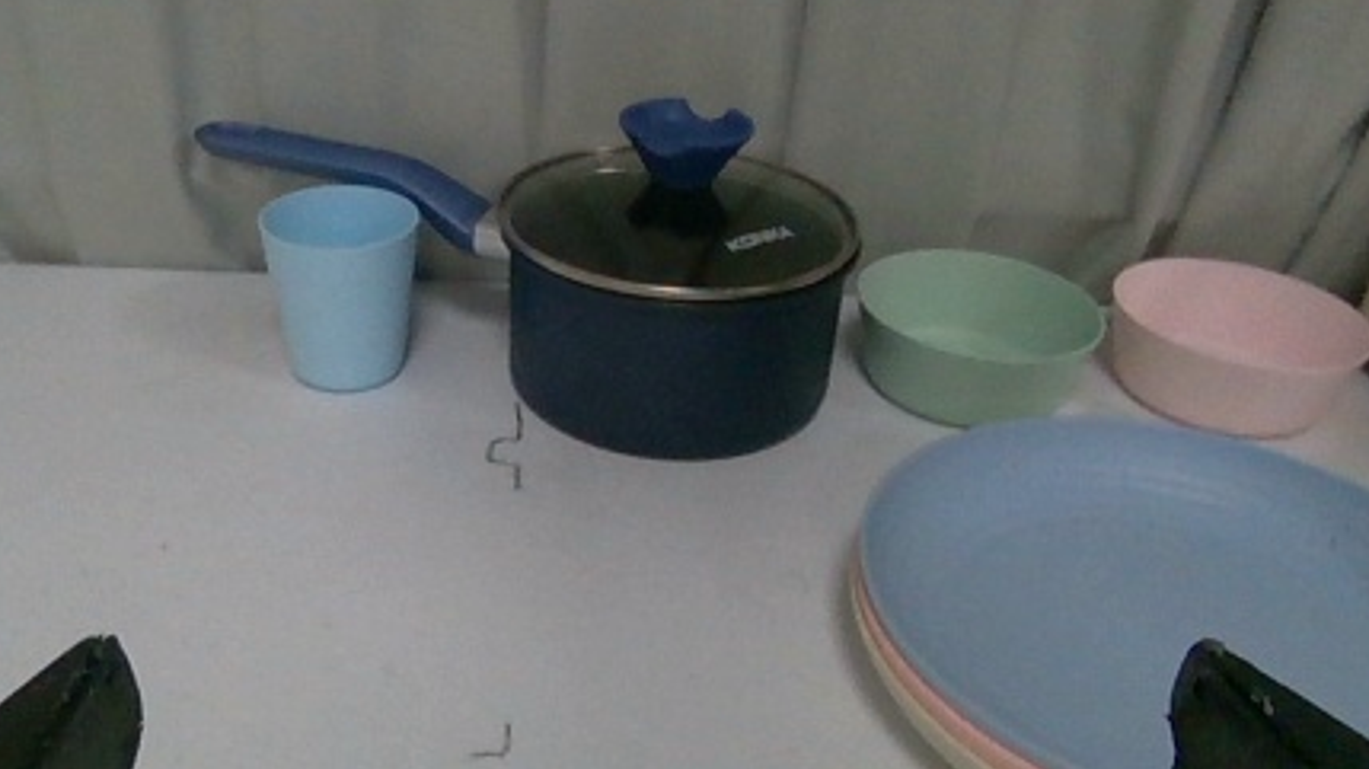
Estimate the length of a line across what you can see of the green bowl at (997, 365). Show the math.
Actual size ≈ 11.5 cm
Edge pixels: (860, 336), (1102, 336)
Size in pixels = 1102 - 860 = 242 px
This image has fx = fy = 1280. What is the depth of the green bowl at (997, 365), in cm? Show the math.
Depth = focal length · actual size / size in pixels = 1280 · 11.5 / 242 = 60.8 cm
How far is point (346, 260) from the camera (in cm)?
58.7
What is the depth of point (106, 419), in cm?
60.9
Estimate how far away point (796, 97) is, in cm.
65.3
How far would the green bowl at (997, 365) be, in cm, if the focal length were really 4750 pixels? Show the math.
Depth = focal length · actual size / size in pixels = 4750 · 11.5 / 242 = 225.7 cm
